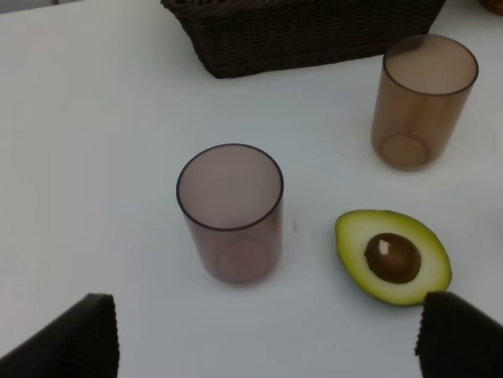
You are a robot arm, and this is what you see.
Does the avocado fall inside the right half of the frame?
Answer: yes
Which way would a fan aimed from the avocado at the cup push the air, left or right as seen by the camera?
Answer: left
